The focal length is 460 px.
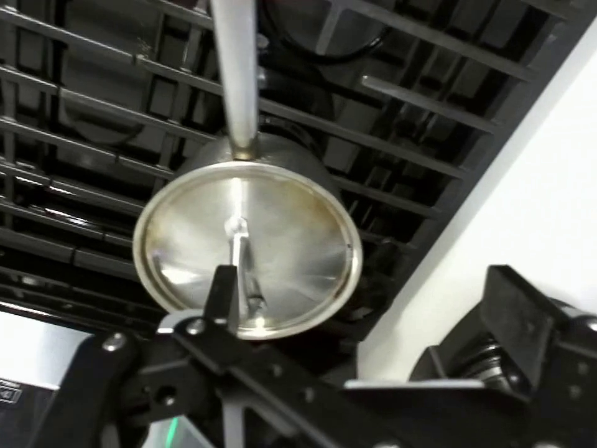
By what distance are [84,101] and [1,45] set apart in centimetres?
8.3

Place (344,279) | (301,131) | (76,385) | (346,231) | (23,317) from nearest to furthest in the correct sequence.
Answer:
1. (76,385)
2. (346,231)
3. (344,279)
4. (301,131)
5. (23,317)

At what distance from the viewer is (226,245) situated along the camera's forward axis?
1.234ft

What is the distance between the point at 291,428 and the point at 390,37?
39.7 centimetres

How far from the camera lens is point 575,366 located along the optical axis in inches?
3.77

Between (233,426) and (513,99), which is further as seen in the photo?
(513,99)

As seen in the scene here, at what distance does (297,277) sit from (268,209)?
0.248 ft

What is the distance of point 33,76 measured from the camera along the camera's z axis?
0.406 meters

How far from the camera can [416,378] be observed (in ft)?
2.187

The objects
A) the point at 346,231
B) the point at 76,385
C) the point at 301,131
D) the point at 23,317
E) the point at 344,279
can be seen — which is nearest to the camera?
the point at 76,385

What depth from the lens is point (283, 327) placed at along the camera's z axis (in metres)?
0.431

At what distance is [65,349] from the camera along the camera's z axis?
0.607 metres

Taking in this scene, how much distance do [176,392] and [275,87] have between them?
0.364 metres

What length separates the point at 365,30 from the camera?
1.327 ft

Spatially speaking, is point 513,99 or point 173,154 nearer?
point 513,99

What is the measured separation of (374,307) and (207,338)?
465 mm

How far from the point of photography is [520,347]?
0.141 metres

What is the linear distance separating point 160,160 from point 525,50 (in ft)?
1.154

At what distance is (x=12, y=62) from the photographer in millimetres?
400

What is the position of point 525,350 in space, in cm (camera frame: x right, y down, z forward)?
(6.6, 3.7, 13.8)

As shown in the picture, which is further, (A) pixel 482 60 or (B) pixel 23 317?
(B) pixel 23 317

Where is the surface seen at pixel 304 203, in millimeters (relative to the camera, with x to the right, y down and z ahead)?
(4, -16, 359)

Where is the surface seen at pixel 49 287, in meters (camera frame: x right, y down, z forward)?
(-0.314, 0.081, 0.559)
